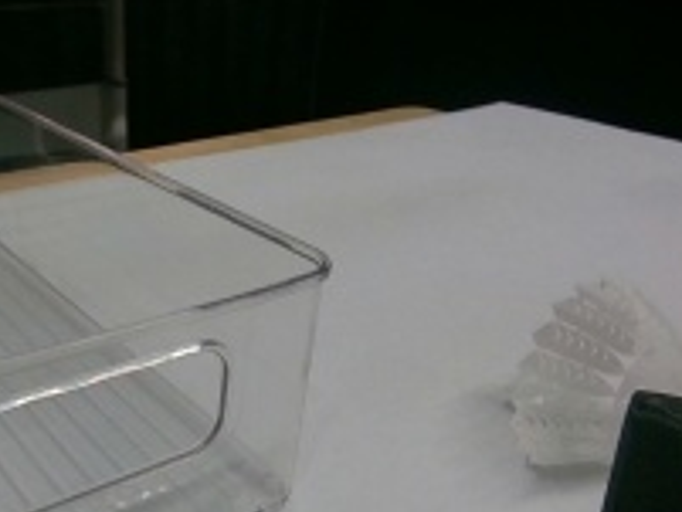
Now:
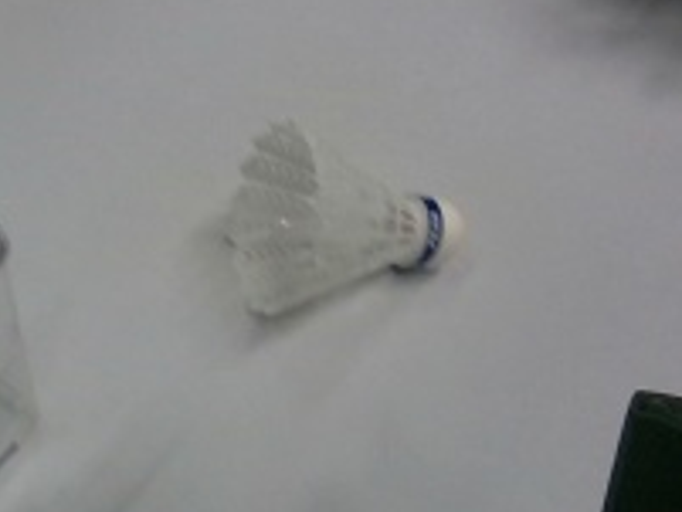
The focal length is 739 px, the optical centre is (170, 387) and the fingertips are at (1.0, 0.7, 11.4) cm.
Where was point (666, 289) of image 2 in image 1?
out of view
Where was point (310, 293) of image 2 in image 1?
[597, 457]
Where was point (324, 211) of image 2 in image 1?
[626, 387]
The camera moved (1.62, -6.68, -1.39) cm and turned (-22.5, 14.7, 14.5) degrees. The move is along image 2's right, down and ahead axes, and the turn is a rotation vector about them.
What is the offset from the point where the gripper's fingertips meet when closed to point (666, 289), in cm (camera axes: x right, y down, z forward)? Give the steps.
In image 1: out of view, so can't triangulate
Depth: about 27.4 cm
Right of the camera: about 18.6 cm
Down from the camera: about -3.7 cm
From the fingertips = (right, down, depth) - fingertips = (18.6, -3.7, 27.4) - (1.0, 0.7, 11.4) = (17.6, -4.4, 16.0) cm
Would the fingertips close on that exact spot? no
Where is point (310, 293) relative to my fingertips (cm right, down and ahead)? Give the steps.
In image 1: (597, 457)
Lens distortion: small
Without the rotation = (597, 457) rotated by (22.5, -14.7, -14.5) degrees = (358, 86)
Shift in y = 86 - 293 = -207 px
Pixels from centre = 86 - 387 = -301 px
Depth = (focal length * move down - pixels from centre * move ahead) / shift = (739 * (-6.68) - (-301) * (-1.39)) / (-207) = (-4936.52 - 418.39) / (-207) = -5354.91 / (-207) = 25.9 cm
Right of the camera = (x - centre x) * depth / focal length = (310 - 170) * 25.9 / 739 = 4.9 cm
Down from the camera = (y - centre y) * depth / focal length = (293 - 387) * 25.9 / 739 = -3.3 cm
From the fingertips = (right, down, depth) - fingertips = (4.9, -3.3, 25.9) - (1.0, 0.7, 11.4) = (3.9, -4.0, 14.5) cm
Would the fingertips close on that exact spot? no
